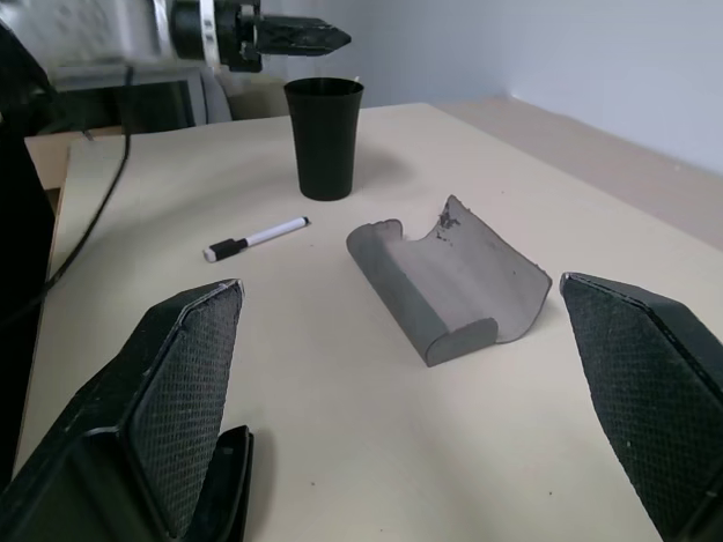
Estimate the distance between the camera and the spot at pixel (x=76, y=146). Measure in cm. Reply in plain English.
Roughly 61.2 cm.
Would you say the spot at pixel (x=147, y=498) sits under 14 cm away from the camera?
Yes
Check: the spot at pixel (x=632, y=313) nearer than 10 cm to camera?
Yes
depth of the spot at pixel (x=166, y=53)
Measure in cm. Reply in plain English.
About 36.6 cm.
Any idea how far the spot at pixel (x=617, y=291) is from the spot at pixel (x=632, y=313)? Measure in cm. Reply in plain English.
They're about 0.7 cm apart.
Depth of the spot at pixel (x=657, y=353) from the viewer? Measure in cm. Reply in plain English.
Maybe 7.0 cm.
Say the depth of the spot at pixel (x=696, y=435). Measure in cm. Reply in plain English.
Close to 6.2 cm.
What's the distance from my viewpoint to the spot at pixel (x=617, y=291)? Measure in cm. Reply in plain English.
Approximately 8.2 cm.
